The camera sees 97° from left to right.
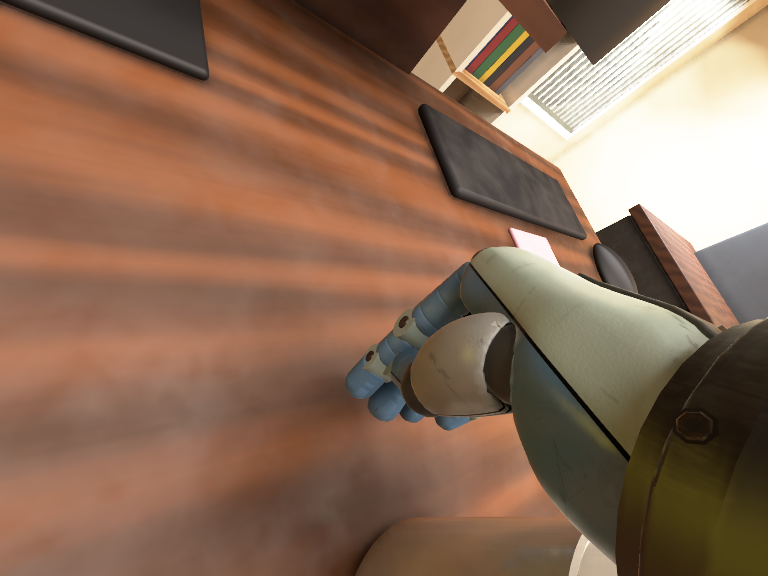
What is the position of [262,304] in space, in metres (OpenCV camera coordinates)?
(-0.062, 0.008, 0.173)

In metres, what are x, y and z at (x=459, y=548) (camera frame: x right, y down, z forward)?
(0.026, 0.091, 0.119)

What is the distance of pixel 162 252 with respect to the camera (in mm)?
153

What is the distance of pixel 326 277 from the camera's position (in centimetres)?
20.6

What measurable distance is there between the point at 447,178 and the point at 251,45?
0.682 ft

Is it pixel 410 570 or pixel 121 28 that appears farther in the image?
pixel 121 28

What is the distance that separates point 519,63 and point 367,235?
1.770m

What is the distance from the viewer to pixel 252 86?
0.240 metres

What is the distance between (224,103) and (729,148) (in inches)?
113.48

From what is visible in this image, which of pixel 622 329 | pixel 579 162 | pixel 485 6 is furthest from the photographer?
pixel 579 162

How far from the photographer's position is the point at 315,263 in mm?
206

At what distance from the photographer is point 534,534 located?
108mm

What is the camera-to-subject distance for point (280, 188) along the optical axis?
21.4 cm

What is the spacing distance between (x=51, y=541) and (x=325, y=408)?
0.099m

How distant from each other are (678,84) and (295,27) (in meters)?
2.934

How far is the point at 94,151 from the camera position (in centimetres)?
15.4

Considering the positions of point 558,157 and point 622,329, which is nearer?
point 622,329

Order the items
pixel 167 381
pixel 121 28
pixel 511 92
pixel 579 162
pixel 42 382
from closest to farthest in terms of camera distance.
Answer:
pixel 42 382 < pixel 167 381 < pixel 121 28 < pixel 511 92 < pixel 579 162

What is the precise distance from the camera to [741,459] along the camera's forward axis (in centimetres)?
3.0

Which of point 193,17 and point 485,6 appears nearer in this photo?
point 193,17

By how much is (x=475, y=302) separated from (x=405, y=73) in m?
0.433

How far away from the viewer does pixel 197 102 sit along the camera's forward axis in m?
0.203

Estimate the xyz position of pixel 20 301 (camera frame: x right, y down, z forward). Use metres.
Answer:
(-0.125, 0.005, 0.117)
